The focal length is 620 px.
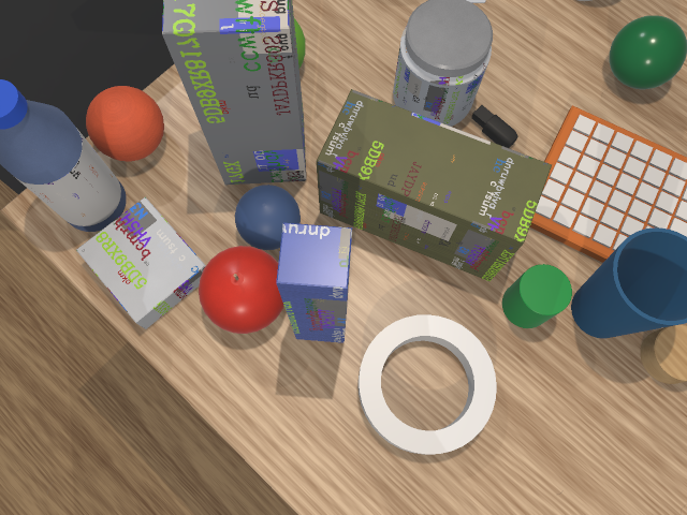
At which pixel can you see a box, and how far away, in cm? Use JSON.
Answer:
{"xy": [315, 279], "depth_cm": 35.7}

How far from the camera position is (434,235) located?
505mm

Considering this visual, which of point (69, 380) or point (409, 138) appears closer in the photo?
point (409, 138)

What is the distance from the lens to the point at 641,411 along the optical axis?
517 mm

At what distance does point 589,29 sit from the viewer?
2.075 ft

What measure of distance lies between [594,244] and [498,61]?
0.210m

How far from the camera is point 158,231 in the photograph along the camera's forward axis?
1.740 ft

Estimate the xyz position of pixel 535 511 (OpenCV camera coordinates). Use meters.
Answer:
(0.153, 0.203, 0.493)

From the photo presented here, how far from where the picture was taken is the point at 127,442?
1190 mm

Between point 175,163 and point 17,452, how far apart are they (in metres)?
0.891

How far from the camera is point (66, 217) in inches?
20.83

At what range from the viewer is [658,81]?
1.876ft

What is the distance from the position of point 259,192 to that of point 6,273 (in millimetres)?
1005

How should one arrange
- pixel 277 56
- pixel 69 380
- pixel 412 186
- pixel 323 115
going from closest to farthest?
pixel 277 56, pixel 412 186, pixel 323 115, pixel 69 380

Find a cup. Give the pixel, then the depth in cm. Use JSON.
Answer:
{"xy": [642, 282], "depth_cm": 51.0}

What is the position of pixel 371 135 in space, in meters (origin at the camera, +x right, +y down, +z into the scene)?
(0.022, -0.094, 0.473)

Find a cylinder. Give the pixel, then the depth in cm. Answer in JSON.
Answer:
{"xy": [537, 296], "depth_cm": 48.9}

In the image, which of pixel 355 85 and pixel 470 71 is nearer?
pixel 470 71

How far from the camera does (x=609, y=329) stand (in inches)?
19.42

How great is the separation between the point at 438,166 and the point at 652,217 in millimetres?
225
